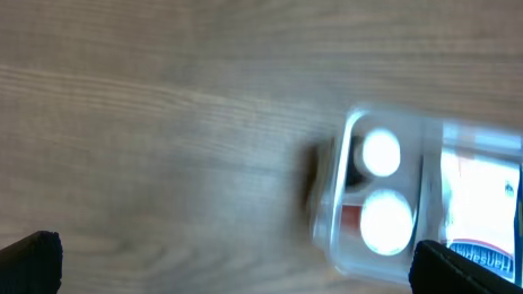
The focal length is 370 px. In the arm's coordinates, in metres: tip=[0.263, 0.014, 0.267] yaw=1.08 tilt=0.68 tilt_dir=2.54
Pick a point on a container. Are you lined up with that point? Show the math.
Container: pixel (478, 188)
Going straight down, the gripper lands at: (210, 219)
Offset right in the picture ≈ 0.252 m
Offset up in the picture ≈ 0.030 m
Picture right, in the arm's axes = (cos(yaw), sin(yaw)) = (cos(1.08), sin(1.08)) = (0.471, 0.882)
Picture up, in the arm's axes = (-sin(yaw), cos(yaw)) = (-0.882, 0.471)
Move = offset right · picture right + offset up · picture up = 0.252 · (0.471, 0.882) + 0.030 · (-0.882, 0.471) = (0.092, 0.236) m
New position = tip + move = (0.263, 0.014) + (0.092, 0.236) = (0.355, 0.250) m
Length of the move = √(0.092² + 0.236²) = 0.253 m
Lined up (within 0.02 m)? 0.253 ≥ 0.02, so no
